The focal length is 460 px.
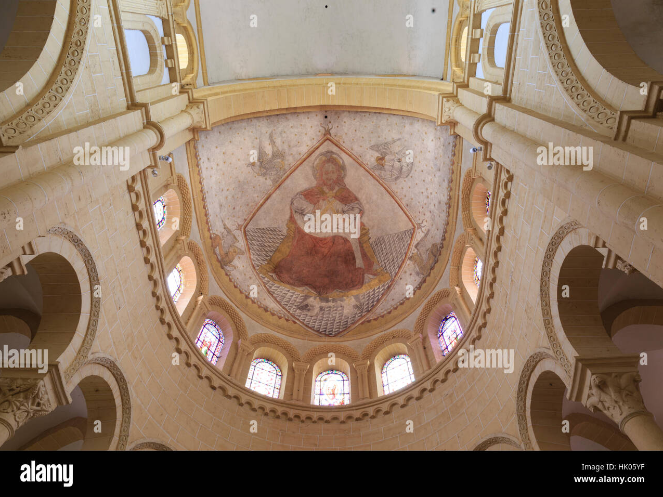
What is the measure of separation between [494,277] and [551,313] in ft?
6.95

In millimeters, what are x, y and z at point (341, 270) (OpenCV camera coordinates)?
(370, 826, 17187)

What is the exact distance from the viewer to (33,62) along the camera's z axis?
21.7 ft

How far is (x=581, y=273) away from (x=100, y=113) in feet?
28.3

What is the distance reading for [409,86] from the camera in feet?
45.5

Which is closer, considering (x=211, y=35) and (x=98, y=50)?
(x=98, y=50)

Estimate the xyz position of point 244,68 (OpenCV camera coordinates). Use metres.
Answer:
(-2.77, -5.76, 14.72)

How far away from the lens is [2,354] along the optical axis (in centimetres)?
870

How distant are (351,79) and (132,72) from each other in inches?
267

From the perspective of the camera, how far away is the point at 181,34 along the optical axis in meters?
12.8

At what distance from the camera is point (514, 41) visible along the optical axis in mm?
8697

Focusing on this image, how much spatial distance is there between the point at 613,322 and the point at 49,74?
10.5 metres

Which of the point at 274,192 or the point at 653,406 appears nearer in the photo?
the point at 653,406

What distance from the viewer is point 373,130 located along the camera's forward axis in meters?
15.5

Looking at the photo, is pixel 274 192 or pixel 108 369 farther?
pixel 274 192

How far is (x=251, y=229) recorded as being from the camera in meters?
16.5

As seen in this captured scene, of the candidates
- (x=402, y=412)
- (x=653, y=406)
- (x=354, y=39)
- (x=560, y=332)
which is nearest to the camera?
(x=560, y=332)

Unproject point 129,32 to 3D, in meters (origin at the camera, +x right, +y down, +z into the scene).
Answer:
(-4.51, -4.81, 10.27)

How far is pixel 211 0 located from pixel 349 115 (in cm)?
532

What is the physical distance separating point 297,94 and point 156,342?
8.65 metres

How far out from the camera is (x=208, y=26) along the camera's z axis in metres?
13.4

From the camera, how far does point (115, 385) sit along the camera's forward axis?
885 centimetres

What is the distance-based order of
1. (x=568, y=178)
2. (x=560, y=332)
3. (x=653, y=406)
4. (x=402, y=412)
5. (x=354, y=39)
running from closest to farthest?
(x=568, y=178), (x=560, y=332), (x=653, y=406), (x=402, y=412), (x=354, y=39)
